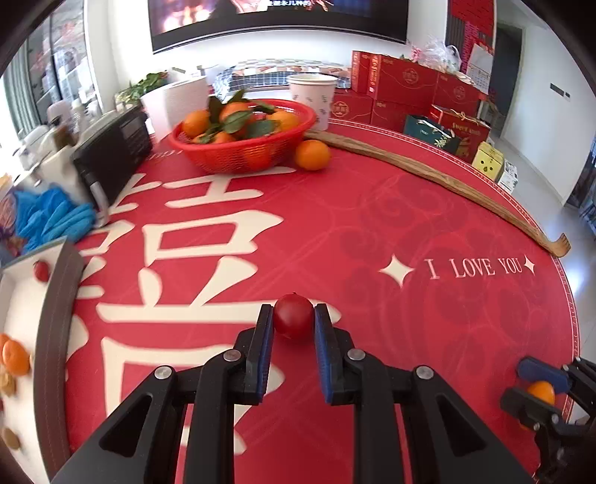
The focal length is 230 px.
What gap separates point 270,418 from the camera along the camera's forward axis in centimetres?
9.7

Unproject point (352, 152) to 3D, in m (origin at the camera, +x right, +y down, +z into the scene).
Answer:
(0.075, -0.128, 0.260)

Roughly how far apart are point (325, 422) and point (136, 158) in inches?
14.35

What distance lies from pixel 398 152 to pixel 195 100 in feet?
1.00

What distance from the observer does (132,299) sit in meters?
0.14

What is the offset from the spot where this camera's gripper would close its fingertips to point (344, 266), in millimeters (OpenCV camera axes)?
(36, -27, 25)

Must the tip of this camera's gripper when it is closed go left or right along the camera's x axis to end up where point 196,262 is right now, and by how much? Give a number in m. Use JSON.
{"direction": "left", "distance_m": 0.071}

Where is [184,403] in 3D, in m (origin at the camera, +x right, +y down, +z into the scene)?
(-0.036, 0.049, 0.057)

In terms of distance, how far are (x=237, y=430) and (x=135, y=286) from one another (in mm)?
127

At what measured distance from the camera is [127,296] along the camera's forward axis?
13.9 centimetres

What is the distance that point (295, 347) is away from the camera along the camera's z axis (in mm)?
122

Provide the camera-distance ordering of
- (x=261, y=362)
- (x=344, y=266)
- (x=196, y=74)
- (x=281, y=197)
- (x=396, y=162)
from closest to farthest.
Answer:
1. (x=261, y=362)
2. (x=344, y=266)
3. (x=281, y=197)
4. (x=396, y=162)
5. (x=196, y=74)

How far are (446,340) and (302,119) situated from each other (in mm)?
260

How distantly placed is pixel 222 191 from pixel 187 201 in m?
0.04

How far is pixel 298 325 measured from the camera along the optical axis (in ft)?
0.33

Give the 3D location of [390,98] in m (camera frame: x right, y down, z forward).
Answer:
(0.543, -0.869, 0.967)

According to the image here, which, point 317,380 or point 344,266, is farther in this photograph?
point 344,266

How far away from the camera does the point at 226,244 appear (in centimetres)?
16.9

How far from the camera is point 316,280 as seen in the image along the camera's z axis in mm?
149

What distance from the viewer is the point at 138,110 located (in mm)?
230

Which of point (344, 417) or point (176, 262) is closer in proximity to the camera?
point (344, 417)

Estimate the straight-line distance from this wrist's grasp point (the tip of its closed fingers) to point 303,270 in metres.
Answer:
0.03

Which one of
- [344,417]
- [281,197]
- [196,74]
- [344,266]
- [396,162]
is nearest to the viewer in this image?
[344,417]

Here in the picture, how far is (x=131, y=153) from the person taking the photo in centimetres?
23.7

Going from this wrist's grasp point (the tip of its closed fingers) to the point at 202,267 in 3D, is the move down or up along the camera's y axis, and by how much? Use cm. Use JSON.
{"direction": "up", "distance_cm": 2.6}

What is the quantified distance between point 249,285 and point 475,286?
177 millimetres

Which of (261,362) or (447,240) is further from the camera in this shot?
(447,240)
